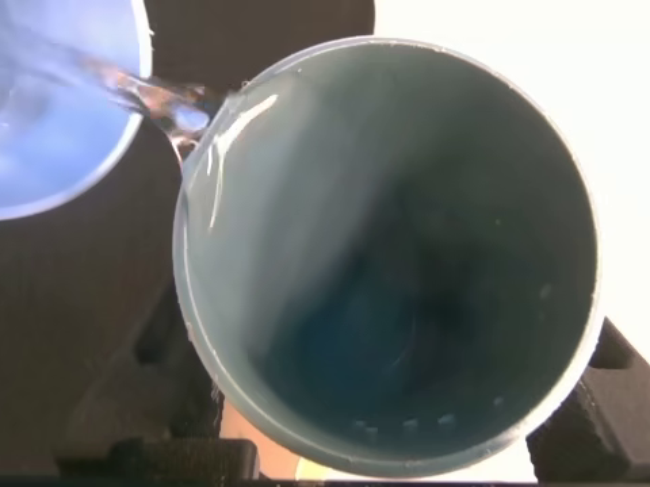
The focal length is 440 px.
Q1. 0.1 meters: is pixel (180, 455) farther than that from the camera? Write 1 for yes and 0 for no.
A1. 0

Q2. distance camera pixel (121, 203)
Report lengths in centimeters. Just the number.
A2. 24.4

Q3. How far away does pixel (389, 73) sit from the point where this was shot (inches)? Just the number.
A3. 3.2

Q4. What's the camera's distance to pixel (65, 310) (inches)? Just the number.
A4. 9.1

